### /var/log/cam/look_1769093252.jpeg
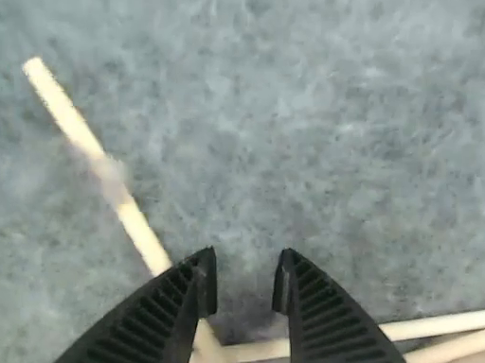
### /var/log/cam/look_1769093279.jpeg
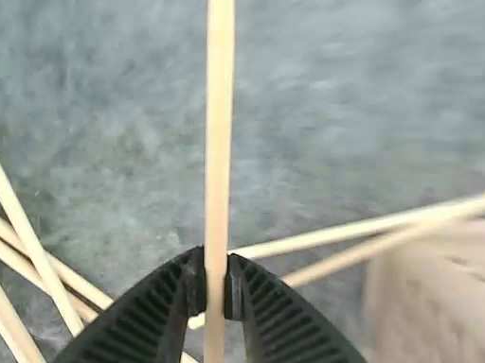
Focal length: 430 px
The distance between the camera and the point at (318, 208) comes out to 225 mm.
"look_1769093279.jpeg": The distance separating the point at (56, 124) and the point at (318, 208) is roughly 132 mm.
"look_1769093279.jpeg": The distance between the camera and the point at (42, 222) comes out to 194 mm.
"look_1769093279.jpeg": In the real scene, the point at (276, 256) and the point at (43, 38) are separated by 147 mm, point to point.
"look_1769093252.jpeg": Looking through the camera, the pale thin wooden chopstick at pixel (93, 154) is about 123 mm away.
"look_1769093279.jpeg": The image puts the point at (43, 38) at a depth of 176 mm.
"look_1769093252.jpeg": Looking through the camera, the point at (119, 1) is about 113 mm away.
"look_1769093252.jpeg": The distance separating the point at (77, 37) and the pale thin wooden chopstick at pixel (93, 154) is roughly 32 mm.
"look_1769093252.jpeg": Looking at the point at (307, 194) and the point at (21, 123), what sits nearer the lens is the point at (21, 123).
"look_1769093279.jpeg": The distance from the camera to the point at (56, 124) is 185 mm.
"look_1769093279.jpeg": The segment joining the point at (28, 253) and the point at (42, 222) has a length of 15 mm.
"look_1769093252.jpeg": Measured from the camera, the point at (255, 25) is 121 mm away.
